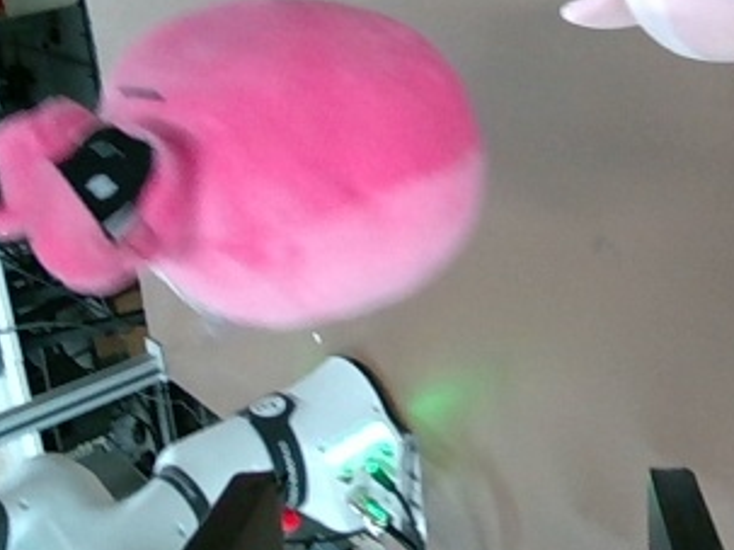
Where along the depth axis is the spot at column 696, row 342, counting from the camera? Answer in cm. Leave out the unit.
Answer: 71.5
Quick one: the spot at column 233, row 420 nearer the lens than the spot at column 202, row 376?
Answer: yes
Depth-wise, the spot at column 701, row 272 or the spot at column 95, row 546: which comes first?
Answer: spot at column 701, row 272
What's the distance between the spot at column 618, row 524 and the spot at column 701, row 272? Answer in cm. Leave out the unit.
Answer: 29.1
